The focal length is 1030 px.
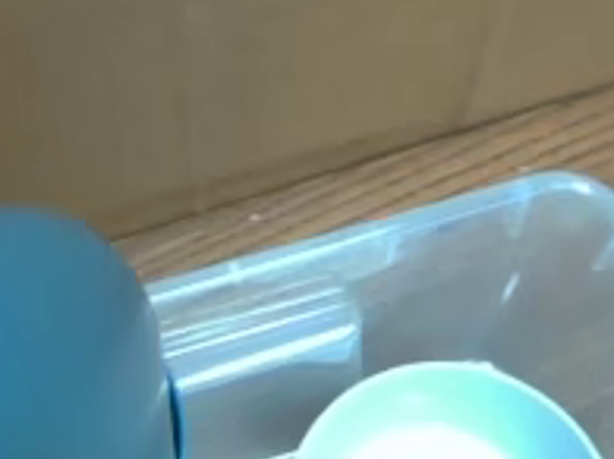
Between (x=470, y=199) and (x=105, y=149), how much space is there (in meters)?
0.159

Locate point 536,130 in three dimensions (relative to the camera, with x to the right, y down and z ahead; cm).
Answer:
(11.8, -5.1, 55.8)

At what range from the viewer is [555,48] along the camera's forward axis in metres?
0.506

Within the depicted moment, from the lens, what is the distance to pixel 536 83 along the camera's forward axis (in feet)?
1.734

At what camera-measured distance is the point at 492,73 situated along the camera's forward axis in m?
0.505

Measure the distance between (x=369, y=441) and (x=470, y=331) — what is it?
0.061 metres

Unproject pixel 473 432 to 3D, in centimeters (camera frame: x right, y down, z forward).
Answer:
(6.7, 8.4, 42.6)

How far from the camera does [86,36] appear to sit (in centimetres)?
37.4

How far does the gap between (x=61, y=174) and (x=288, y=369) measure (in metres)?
0.133

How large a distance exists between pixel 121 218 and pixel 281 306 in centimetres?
15.0

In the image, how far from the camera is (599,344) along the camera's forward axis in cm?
39.5

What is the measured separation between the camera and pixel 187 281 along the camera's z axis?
1.145 ft

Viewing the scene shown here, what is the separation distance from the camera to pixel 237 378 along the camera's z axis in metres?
0.390

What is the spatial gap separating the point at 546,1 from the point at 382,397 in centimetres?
19.0

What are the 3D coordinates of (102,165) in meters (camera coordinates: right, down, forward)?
(-0.091, -0.028, 0.444)

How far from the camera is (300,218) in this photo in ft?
1.715

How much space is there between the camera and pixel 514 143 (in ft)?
1.817

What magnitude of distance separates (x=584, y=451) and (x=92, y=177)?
23.3cm
